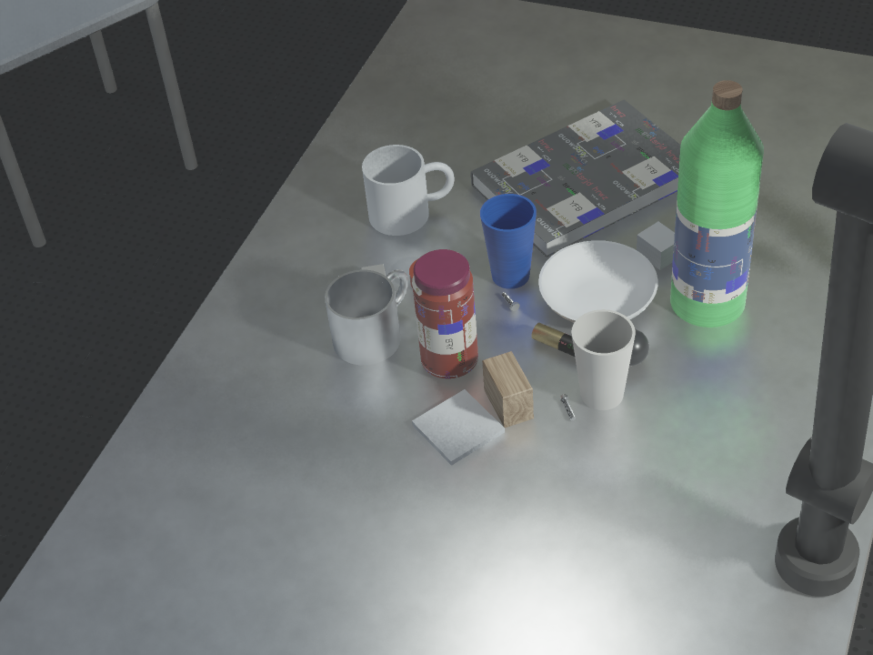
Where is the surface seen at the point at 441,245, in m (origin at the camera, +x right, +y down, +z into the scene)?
(0.006, -0.103, 1.809)

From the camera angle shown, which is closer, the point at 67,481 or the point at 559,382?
the point at 559,382

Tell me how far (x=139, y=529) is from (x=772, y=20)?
7.945 ft

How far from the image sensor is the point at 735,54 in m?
2.039

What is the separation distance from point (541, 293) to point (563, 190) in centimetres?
19.3

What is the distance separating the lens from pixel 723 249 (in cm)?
159.1

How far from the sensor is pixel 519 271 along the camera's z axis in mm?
1725

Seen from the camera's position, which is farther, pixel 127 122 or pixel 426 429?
pixel 127 122

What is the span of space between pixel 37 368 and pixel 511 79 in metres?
1.271

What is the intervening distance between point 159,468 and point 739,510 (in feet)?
2.067

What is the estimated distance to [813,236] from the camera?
177.3cm

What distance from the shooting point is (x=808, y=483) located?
1328mm

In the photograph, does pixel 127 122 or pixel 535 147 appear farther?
pixel 127 122

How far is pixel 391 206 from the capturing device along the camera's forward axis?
179.1cm

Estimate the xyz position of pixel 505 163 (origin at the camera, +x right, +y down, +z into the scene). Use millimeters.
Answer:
(89, -213, 1872)

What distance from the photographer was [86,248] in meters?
3.065

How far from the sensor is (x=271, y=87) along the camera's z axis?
3413mm
